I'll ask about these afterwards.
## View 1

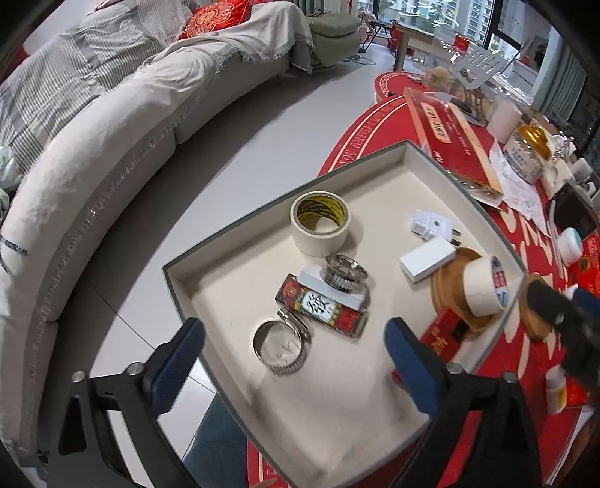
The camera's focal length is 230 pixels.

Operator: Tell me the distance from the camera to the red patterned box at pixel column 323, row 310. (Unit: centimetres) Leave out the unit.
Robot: 16.3
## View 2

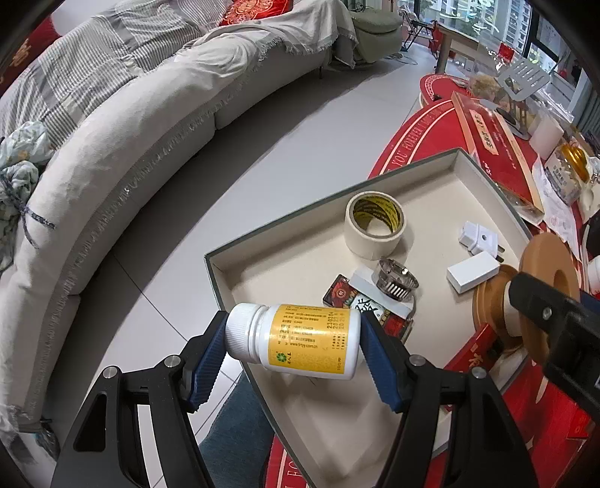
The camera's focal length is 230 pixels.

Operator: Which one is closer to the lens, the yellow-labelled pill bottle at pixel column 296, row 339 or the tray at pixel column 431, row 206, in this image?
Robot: yellow-labelled pill bottle
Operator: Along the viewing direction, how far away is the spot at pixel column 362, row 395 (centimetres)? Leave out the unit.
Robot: 13.9
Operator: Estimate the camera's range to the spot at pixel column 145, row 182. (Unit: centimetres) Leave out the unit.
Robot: 56.2
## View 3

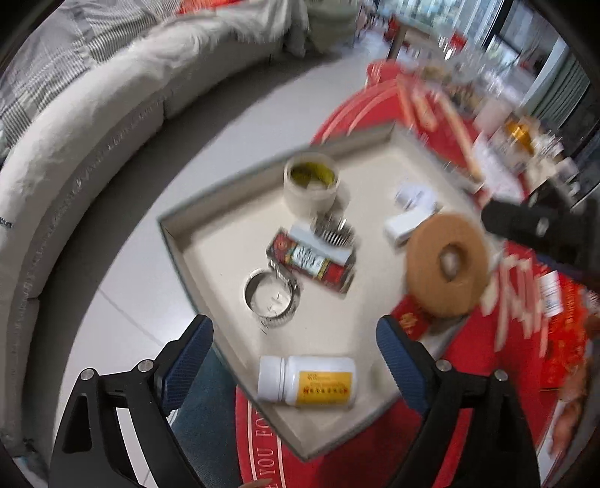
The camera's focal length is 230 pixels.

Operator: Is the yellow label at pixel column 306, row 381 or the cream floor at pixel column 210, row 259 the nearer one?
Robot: yellow label
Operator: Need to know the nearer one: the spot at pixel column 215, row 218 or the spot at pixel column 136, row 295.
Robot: spot at pixel column 215, row 218
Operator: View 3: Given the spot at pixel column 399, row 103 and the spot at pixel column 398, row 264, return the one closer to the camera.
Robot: spot at pixel column 398, row 264
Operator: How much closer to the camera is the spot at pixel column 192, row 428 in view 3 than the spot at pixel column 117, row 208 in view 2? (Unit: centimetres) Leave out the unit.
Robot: 29.2
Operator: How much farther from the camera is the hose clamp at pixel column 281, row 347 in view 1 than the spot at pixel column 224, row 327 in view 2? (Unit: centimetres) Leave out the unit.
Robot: 6.2
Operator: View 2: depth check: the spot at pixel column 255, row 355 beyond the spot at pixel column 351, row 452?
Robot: No.
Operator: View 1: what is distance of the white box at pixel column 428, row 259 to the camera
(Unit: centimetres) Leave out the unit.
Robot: 16.8
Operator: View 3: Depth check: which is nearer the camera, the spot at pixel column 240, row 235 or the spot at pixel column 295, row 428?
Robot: spot at pixel column 295, row 428
